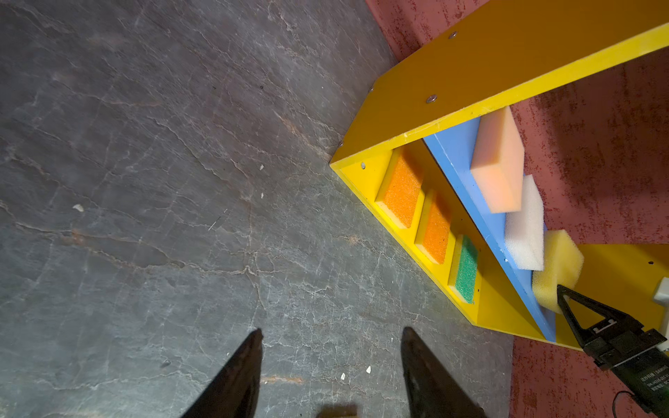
Query: Which side should the blue board at (451, 144) be moved toward, right or left in this photo, to come in line with the gripper?
Result: left
Query: The spot occupied by the pale pink sponge at (498, 160) is where the blue board at (451, 144) needs to end up; what move in the camera's left/right, up/down and forward/back directions gets it there?
Result: right 2.0 in, down 0.6 in, forward 0.1 in
